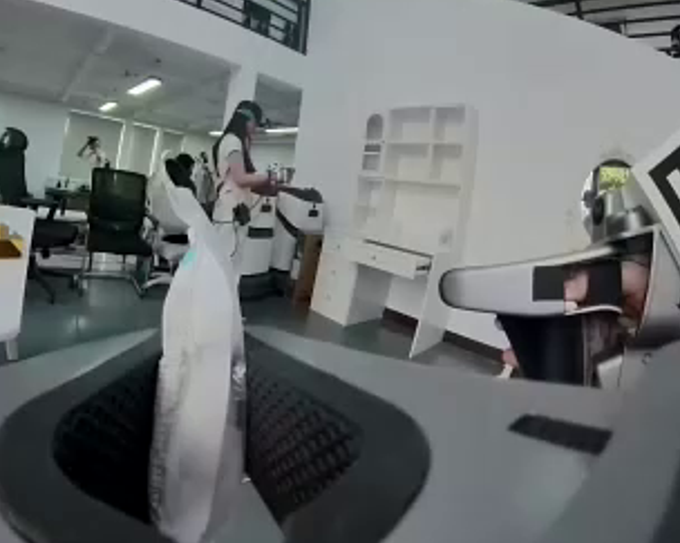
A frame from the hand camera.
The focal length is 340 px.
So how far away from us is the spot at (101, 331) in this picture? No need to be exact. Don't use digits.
One hundred seventy-three centimetres.
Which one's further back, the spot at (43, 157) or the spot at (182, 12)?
The spot at (43, 157).
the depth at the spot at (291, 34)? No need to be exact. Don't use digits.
Three hundred seventy-one centimetres.
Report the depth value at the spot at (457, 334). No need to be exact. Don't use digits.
Three hundred fifteen centimetres.
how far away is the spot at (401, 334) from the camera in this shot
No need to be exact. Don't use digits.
Three hundred eleven centimetres.
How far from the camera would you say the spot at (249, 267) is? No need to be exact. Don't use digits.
Two hundred ninety-two centimetres.
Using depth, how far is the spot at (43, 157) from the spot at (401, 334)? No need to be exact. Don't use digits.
Six hundred forty-eight centimetres.
